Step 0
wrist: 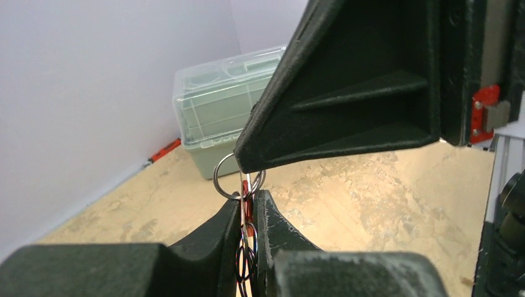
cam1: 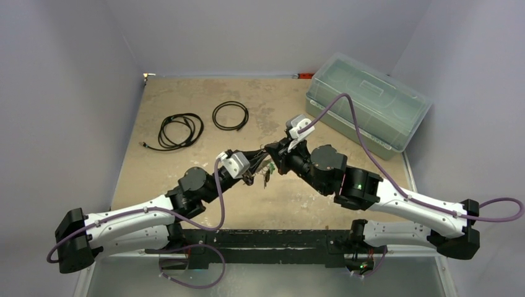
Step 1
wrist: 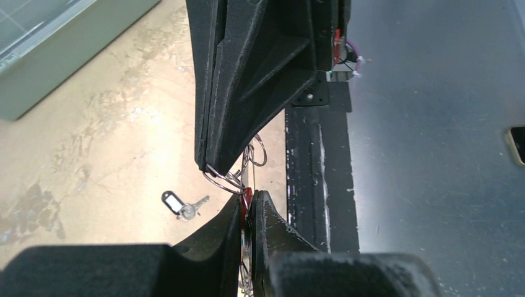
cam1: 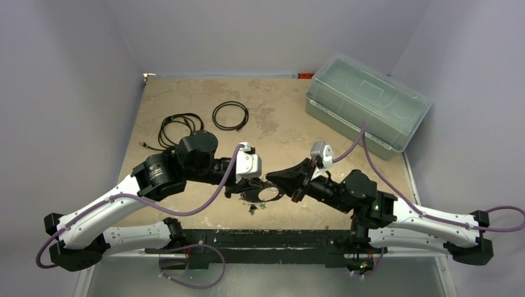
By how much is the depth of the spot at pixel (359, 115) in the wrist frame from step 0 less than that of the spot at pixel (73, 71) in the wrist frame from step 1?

41 cm

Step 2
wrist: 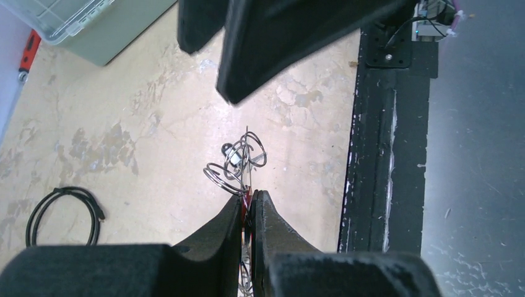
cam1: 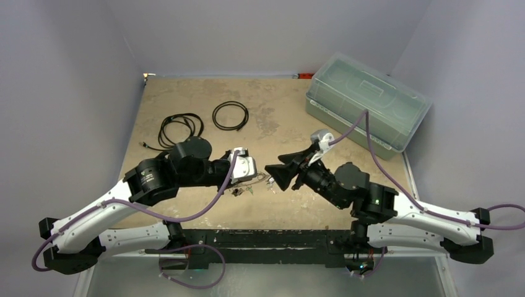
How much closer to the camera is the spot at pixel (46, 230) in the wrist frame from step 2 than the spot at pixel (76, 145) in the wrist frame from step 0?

11 cm

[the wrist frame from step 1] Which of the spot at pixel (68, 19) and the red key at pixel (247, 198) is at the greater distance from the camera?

the spot at pixel (68, 19)

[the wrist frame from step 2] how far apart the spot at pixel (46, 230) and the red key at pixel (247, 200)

55 cm

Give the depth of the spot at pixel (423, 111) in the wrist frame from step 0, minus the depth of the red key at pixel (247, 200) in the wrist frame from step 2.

-4 cm

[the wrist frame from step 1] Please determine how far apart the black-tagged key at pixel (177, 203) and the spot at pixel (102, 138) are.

19 cm

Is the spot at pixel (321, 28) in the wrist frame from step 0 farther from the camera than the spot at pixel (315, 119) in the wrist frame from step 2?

no

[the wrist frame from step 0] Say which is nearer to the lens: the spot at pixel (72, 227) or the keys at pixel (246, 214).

the keys at pixel (246, 214)

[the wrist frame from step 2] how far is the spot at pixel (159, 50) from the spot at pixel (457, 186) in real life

58 cm

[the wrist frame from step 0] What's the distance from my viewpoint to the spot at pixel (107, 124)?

64 cm

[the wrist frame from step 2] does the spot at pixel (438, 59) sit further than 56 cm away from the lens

no

